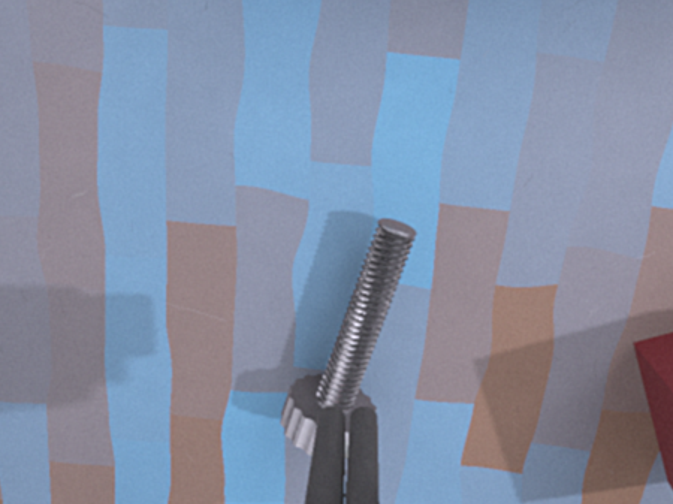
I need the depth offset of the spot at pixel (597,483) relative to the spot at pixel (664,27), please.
1.9 inches.
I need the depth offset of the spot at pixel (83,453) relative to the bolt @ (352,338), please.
1.8 inches.
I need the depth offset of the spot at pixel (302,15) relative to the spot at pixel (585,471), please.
-1.5 inches.
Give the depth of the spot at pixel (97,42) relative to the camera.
6.8 inches.
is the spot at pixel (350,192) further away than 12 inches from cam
No.
